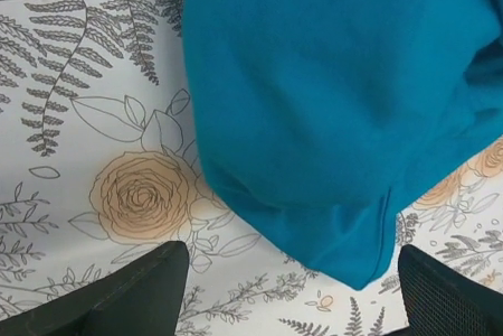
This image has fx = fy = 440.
Q: Am I, at my fingertips, closer than 1.1 in to the blue cloth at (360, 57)?
[1] No [2] Yes
A: 1
